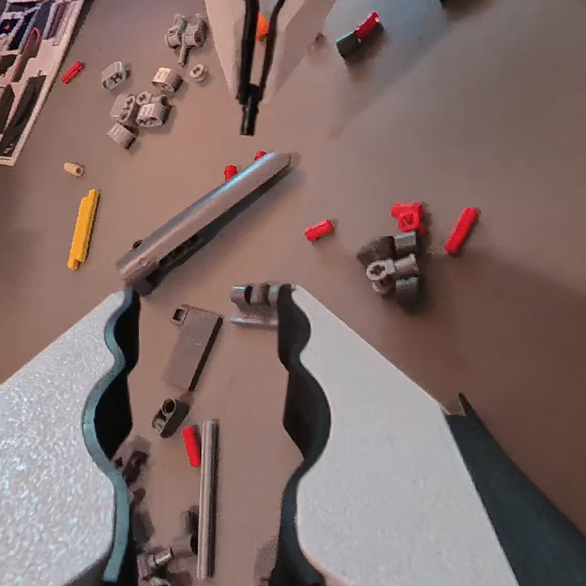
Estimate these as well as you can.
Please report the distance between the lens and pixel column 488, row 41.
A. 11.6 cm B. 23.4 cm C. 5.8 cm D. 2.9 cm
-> B
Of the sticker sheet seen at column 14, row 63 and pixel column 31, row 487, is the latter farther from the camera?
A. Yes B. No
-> B
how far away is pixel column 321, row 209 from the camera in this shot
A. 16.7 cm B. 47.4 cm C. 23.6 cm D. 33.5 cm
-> C
